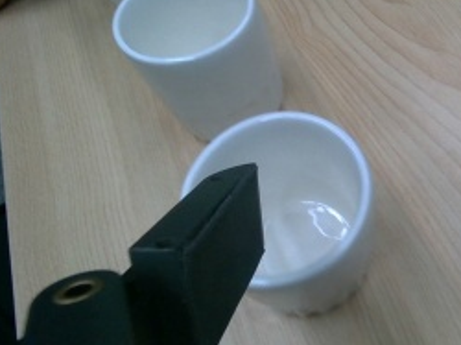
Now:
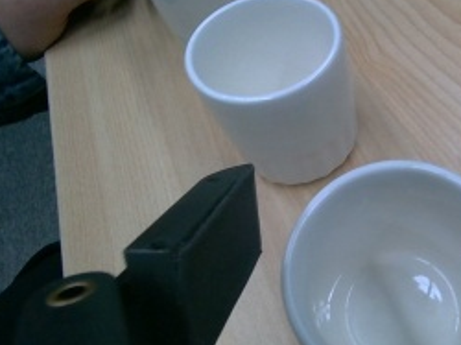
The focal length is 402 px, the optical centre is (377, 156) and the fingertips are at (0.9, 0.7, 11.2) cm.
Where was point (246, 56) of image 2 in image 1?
[174, 24]
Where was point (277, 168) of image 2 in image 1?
[203, 126]
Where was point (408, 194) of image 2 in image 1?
[300, 142]
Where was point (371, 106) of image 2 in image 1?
[300, 74]
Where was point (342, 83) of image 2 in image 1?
[259, 49]
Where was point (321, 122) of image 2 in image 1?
[240, 83]
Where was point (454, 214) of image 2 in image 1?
[337, 158]
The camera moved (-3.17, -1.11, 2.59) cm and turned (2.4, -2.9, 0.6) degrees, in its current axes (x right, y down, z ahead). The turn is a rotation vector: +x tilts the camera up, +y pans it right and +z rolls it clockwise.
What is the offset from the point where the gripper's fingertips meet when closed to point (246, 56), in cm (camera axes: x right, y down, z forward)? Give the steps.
Same point in image 1: (174, 24)
Lens distortion: small
With the camera's turn undone = (174, 24) rotated by (-2.4, 2.9, -0.6) degrees = (200, 47)
Disparity in x = 200 − 246 = -46 px
Pixels from centre = 200 − 377 = -177 px
Depth = (focal length × move right − pixels from centre × move ahead) / disparity = (402 × (-3.17) − (-177) × 2.59) / (-46) = (-1274.34 − (-458.43)) / (-46) = -815.91 / (-46) = 17.7 cm
Right of the camera = (x − centre x) × depth / focal length = (246 − 377) × 17.7 / 402 = -5.8 cm
Down from the camera = (y − centre y) × depth / focal length = (56 − 156) × 17.7 / 402 = -4.4 cm
Offset = (right, down, depth) − fingertips = (-5.8, -4.4, 17.7) − (0.9, 0.7, 11.2) = (-6.7, -5.1, 6.5) cm
Between the fingers? no
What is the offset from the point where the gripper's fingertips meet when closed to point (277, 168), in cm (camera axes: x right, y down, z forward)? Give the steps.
Same point in image 1: (203, 126)
Lens distortion: small
With the camera's turn undone = (203, 126) rotated by (-2.4, 2.9, -0.6) degrees = (227, 145)
Disparity in x = 227 − 277 = -50 px
Pixels from centre = 227 − 377 = -150 px
Depth = (focal length × move right − pixels from centre × move ahead) / disparity = (402 × (-3.17) − (-150) × 2.59) / (-50) = (-1274.34 − (-388.5)) / (-50) = -885.84 / (-50) = 17.7 cm
Right of the camera = (x − centre x) × depth / focal length = (277 − 377) × 17.7 / 402 = -4.4 cm
Down from the camera = (y − centre y) × depth / focal length = (168 − 156) × 17.7 / 402 = 0.5 cm
Offset = (right, down, depth) − fingertips = (-4.4, 0.5, 17.7) − (0.9, 0.7, 11.2) = (-5.3, -0.2, 6.5) cm
Between the fingers? no
